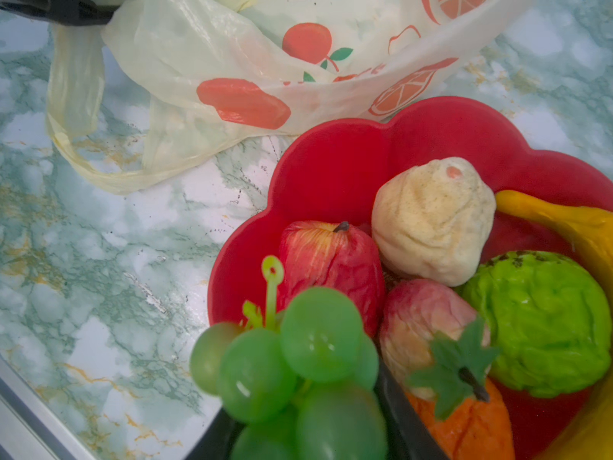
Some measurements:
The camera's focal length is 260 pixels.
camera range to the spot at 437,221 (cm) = 12.8
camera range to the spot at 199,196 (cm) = 20.9
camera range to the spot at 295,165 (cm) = 16.5
